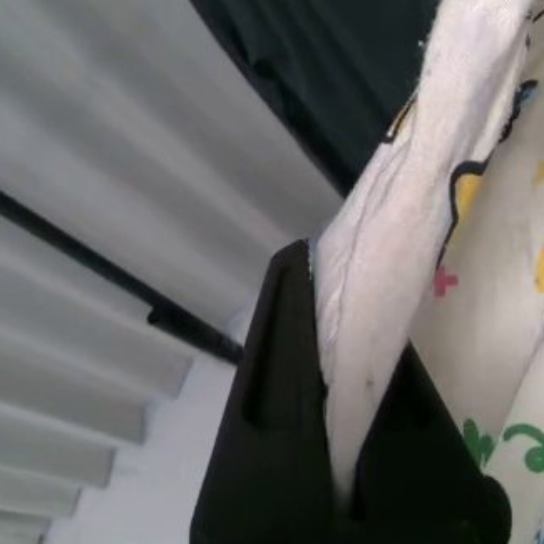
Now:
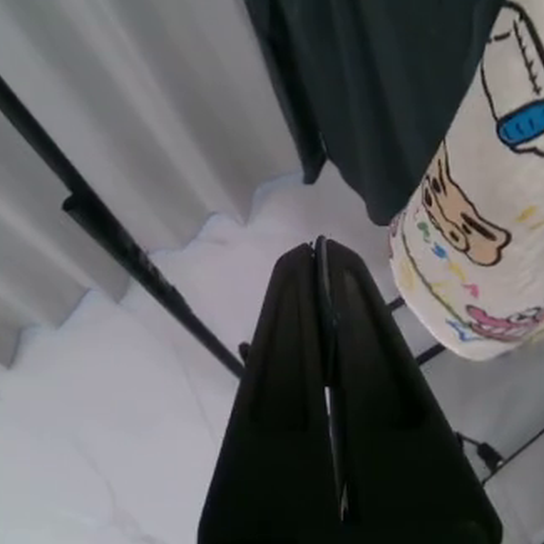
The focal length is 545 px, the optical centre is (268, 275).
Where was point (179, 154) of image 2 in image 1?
[243, 217]
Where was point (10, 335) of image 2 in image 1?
[136, 414]
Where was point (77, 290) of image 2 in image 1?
[184, 360]
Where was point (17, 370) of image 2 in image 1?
[148, 445]
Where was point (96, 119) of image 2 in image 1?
[162, 209]
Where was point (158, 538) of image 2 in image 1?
out of view
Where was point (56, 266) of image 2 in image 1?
[160, 344]
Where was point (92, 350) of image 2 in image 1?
[209, 413]
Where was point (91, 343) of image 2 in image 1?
[206, 407]
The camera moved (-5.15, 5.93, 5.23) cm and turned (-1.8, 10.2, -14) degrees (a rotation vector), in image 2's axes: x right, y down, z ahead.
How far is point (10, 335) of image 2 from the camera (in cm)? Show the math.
In image 1: (136, 414)
Lens distortion: small
With the camera's turn undone = (136, 414) rotated by (1.8, -10.2, 14) degrees = (-1, 354)
Parallax in y = 354 - 335 = 19 px
Pixels from centre = 354 - 275 = 79 px
Depth = (focal length * move down - pixels from centre * move ahead) / parallax = (545 * 5.93 - 79 * 5.23) / 19 = (3231.85 - 413.17) / 19 = 2818.68 / 19 = 148.4 cm
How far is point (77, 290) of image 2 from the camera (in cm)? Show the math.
In image 1: (184, 360)
Lens distortion: small
With the camera's turn undone = (184, 360) rotated by (1.8, -10.2, 14) degrees = (65, 310)
Parallax in y = 310 - 290 = 20 px
Pixels from centre = 310 - 275 = 35 px
Depth = (focal length * move down - pixels from centre * move ahead) / parallax = (545 * 5.93 - 35 * 5.23) / 20 = (3231.85 - 183.05) / 20 = 3048.8 / 20 = 152.4 cm
